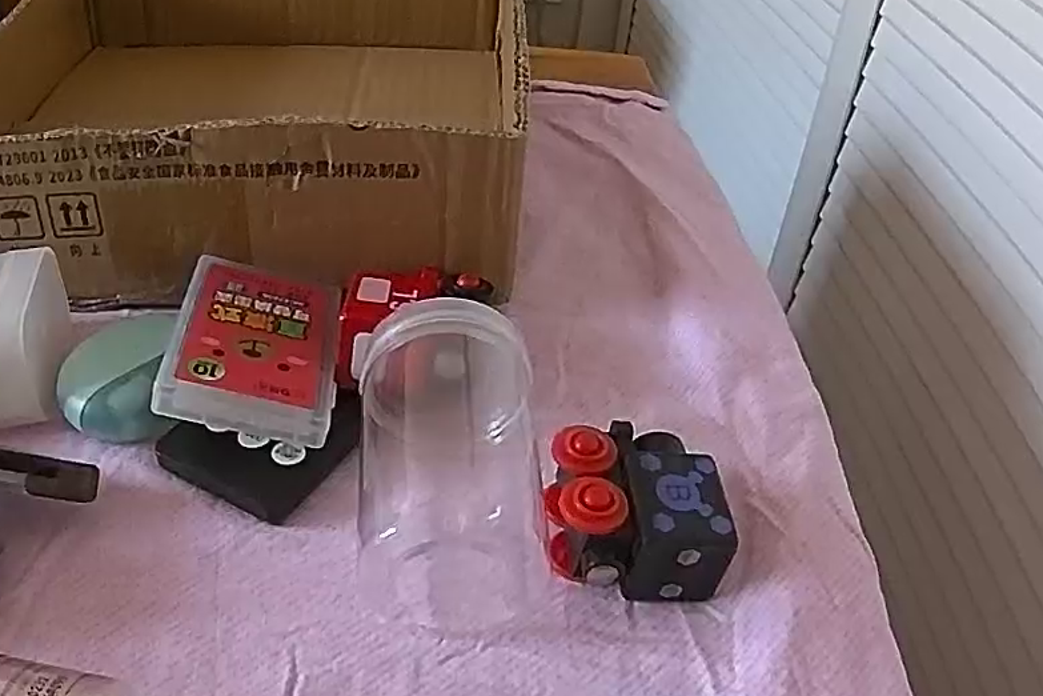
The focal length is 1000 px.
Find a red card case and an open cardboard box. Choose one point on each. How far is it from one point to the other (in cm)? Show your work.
Red card case: at (256, 360), depth: about 30.7 cm
Open cardboard box: at (224, 198), depth: about 33.0 cm
Offset in the image plane: about 6.4 cm
Depth offset = 33.0 - 30.7 = 2.3 cm
Straight-line distance = sqrt(offset in the image plane^2 + depth offset^2) = sqrt(6.4^2 + 2.3^2) = 6.8 cm
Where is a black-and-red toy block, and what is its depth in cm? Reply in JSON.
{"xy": [642, 512], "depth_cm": 27.4}
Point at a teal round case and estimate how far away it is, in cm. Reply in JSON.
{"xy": [116, 379], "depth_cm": 30.8}
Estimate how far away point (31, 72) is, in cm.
43.9
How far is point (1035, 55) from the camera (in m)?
0.431
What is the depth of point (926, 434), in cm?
58.4
